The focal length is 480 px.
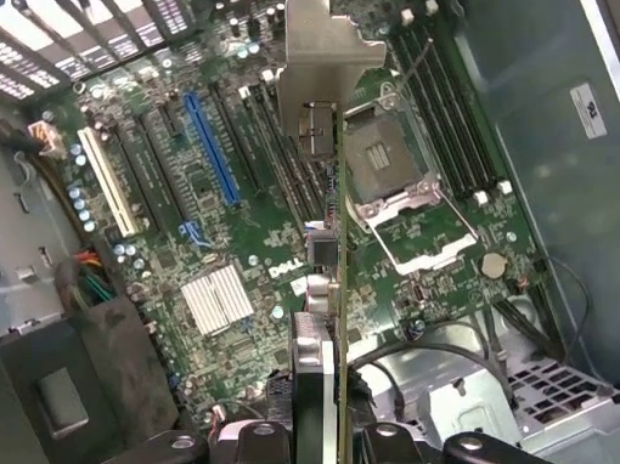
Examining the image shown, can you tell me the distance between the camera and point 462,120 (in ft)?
1.212

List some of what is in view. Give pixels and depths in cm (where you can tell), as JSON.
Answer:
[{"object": "green motherboard", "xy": [232, 230], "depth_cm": 36.0}, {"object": "gpu", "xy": [326, 292]}]

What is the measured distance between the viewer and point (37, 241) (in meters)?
0.293

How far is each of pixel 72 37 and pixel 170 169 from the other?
0.349 ft

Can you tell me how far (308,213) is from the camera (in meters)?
0.360

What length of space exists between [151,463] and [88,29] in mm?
289

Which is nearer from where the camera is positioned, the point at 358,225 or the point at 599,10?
the point at 599,10

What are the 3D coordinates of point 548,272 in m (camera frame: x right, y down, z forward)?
(0.185, 0.032, 0.374)

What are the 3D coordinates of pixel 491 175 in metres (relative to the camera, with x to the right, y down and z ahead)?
(0.138, -0.043, 0.369)

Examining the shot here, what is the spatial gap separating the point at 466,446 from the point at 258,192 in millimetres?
277

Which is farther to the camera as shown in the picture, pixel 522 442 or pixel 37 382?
pixel 522 442

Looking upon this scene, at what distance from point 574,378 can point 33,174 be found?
0.401m

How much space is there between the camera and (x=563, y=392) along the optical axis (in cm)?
33.0

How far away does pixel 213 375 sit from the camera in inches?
14.14

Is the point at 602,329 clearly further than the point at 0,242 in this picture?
Yes

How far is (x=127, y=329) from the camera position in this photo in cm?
30.2

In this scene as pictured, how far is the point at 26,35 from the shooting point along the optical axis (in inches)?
10.76

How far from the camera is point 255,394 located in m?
0.358
